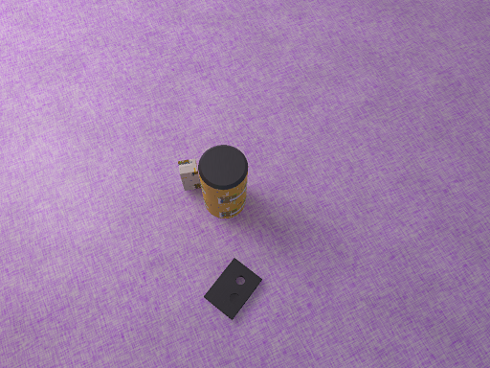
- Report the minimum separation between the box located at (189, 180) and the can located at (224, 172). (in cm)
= 1.0
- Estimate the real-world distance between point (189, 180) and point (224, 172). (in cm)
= 10.6
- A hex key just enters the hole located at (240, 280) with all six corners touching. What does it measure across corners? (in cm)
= 1.3
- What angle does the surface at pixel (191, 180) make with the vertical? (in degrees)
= 0
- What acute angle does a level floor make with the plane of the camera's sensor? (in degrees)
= 24
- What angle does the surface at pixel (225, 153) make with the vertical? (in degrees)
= 90
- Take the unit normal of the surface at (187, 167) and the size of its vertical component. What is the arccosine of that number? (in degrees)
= 1
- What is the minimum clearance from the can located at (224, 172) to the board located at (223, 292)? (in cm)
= 6.3
